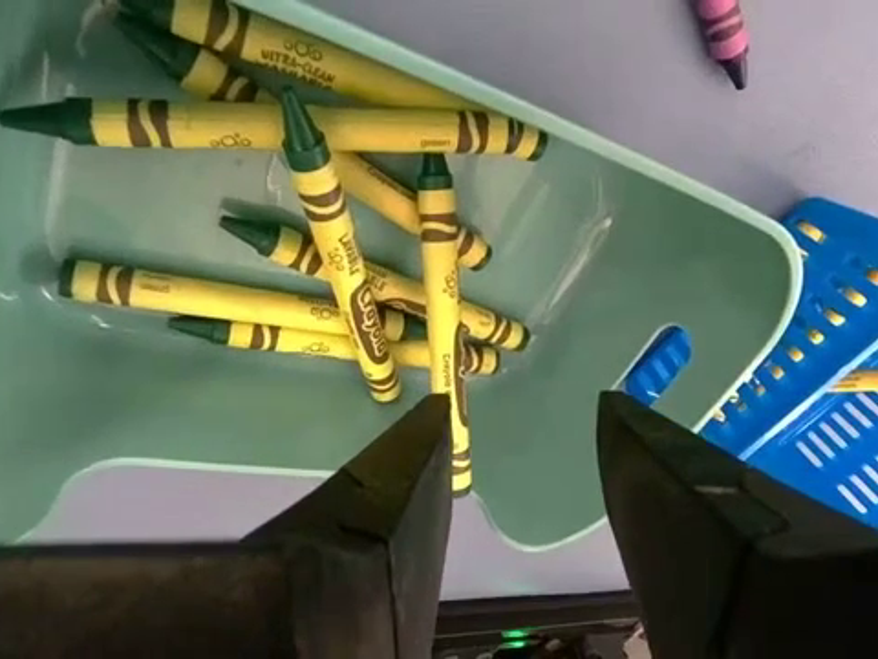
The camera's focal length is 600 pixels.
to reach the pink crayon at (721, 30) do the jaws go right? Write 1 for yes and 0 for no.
1

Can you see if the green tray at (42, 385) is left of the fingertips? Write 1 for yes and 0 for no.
1

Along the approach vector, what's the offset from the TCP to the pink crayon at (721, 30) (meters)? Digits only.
0.059

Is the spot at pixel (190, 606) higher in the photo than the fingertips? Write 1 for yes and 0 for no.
0

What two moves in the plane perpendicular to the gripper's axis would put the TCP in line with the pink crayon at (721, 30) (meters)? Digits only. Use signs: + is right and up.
0.048, 0.072

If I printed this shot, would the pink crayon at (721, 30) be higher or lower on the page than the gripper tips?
higher

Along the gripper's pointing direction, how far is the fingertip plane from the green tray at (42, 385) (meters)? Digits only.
0.014

